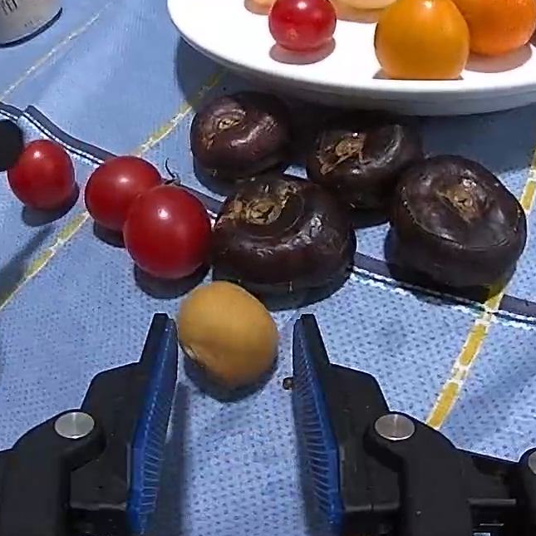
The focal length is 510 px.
Prompt: camera frame: the location of the red cherry tomato located at (169, 228) relative to the white plate located at (206, 0), as left/right, up/down, forward/back distances? (Unit: cm)
Response: 0.5 left / 11.9 down / 10.6 back

Prompt: From where the camera sits, is the small tan round fruit located at (224, 326) farther or closer than the white plate located at (206, 0)?
Response: closer

Prompt: Does the small tan round fruit located at (224, 326) measure more than 7cm in width? Return a boolean.
Response: false

Prompt: In image coordinates, must the small tan round fruit located at (224, 326) move up or down to reach the white plate located at (206, 0)?
Response: up

Prompt: In this gripper camera view, is the red cherry tomato located at (169, 228) narrow enough to fit between fingers that open to 1cm? Return a boolean.
Response: false

